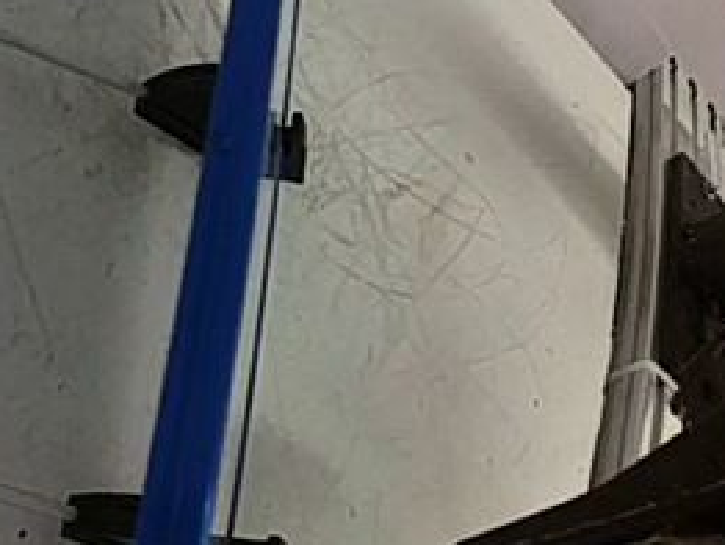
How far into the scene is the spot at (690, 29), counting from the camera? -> 0.675 meters
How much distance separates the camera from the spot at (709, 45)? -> 0.679 meters
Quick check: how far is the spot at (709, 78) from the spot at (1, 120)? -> 0.573 meters
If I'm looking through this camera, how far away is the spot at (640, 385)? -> 0.506 meters
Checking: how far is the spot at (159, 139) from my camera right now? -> 0.347 meters
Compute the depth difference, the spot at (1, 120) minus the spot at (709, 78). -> -0.401 meters
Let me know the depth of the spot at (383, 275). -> 0.406 meters
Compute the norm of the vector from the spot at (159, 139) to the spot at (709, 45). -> 0.494 meters
